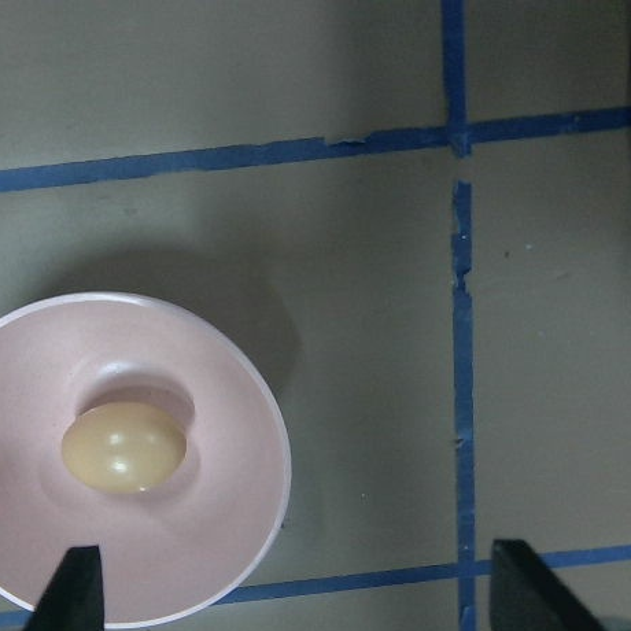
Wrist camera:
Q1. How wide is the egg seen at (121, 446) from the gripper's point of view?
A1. Approx. 4.1 cm.

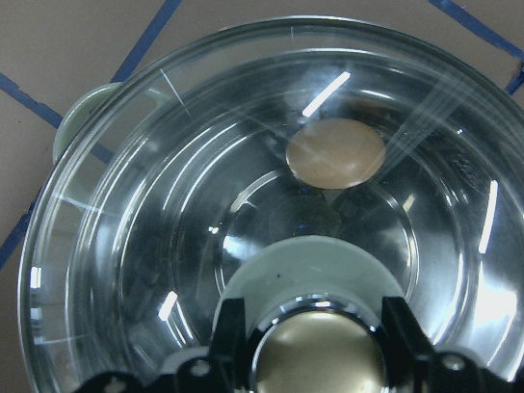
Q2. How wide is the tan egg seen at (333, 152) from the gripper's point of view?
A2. Approx. 5.9 cm.

